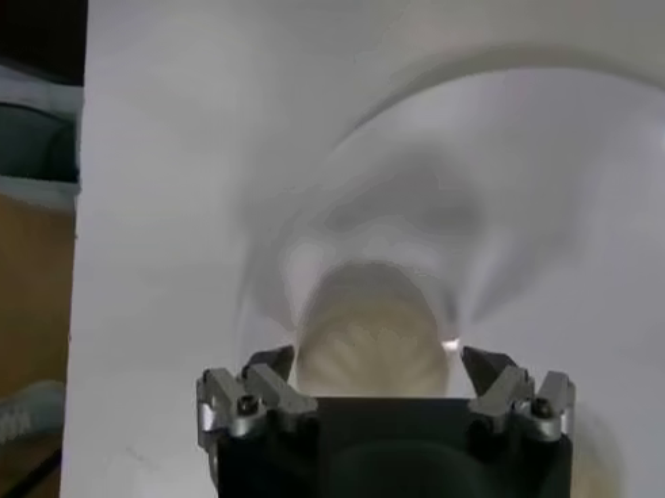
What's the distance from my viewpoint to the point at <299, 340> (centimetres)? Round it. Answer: From the lens, the point at <299, 340> is about 24 centimetres away.
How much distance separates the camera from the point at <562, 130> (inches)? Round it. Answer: The estimated depth of the point at <562, 130> from the camera is 9 inches.
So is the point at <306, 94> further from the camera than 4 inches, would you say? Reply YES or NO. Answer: YES.
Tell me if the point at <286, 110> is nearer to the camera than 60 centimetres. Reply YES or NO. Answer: YES.
